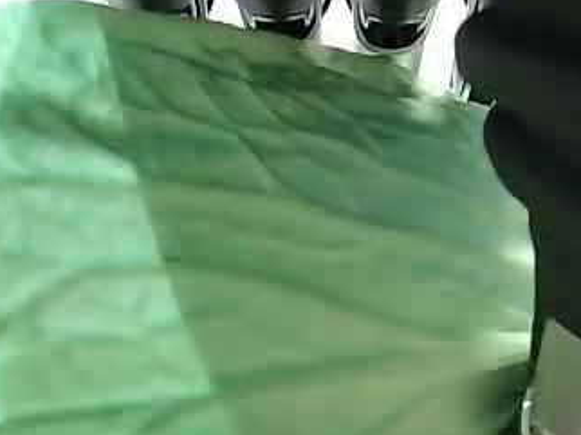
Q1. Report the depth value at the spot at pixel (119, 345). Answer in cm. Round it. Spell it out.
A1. eight centimetres

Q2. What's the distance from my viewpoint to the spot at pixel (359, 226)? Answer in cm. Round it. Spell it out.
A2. nine centimetres

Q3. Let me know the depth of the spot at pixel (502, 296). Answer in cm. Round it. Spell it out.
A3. eight centimetres

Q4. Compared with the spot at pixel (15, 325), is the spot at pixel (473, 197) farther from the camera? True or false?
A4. true

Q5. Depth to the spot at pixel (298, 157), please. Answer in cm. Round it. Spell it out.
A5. nine centimetres

